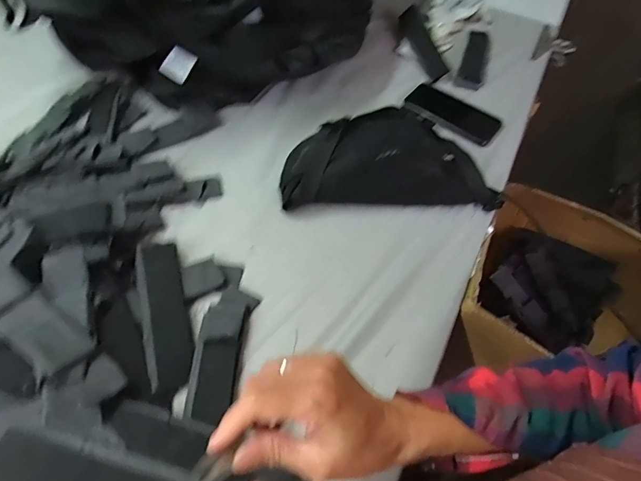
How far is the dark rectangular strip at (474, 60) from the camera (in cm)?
77.3
